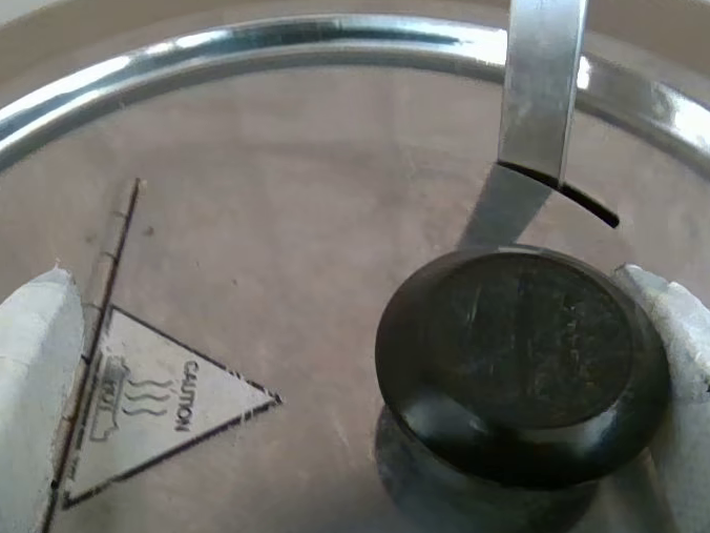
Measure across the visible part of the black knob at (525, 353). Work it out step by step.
Physical size ≈ 3.9 cm
Edge pixels: (488, 479), (556, 252)
Size in pixels = √((556 − 488)² + (479 − 252)²) = 237 px
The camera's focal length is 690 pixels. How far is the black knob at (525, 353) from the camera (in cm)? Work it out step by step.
Distance = focal length × physical size ÷ size in pixels = 690 × 3.9 ÷ 237 = 11.4 cm
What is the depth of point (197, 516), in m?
0.121
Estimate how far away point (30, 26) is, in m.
0.202
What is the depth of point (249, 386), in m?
0.135
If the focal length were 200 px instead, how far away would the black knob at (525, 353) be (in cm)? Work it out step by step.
Distance = focal length × physical size ÷ size in pixels = 200 × 3.9 ÷ 237 = 3.3 cm
